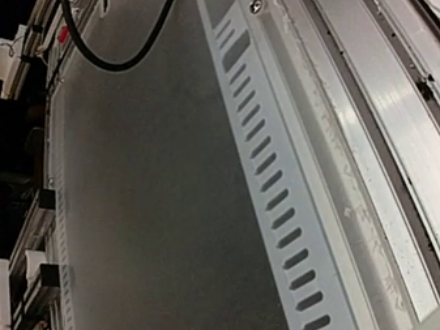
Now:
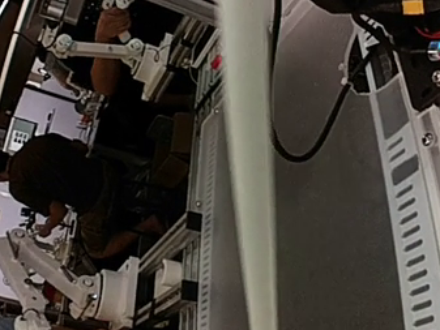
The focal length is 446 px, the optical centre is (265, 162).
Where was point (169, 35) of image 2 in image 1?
[22, 27]
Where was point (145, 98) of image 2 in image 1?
[4, 96]
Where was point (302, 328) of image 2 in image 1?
[153, 276]
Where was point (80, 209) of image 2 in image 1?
out of view
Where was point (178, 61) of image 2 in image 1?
[32, 50]
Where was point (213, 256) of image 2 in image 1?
[68, 232]
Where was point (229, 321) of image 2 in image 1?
[88, 297]
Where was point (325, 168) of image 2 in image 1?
[158, 87]
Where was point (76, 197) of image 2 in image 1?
out of view
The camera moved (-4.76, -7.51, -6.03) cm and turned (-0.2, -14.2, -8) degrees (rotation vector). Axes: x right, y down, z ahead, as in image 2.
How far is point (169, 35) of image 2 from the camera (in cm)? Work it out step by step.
Same point in image 1: (22, 27)
Lens distortion: too large to triangulate
Estimated depth ≈ 121.1 cm
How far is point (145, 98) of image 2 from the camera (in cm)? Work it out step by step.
Same point in image 1: (4, 96)
Lens distortion: too large to triangulate
Estimated depth ≈ 123.5 cm
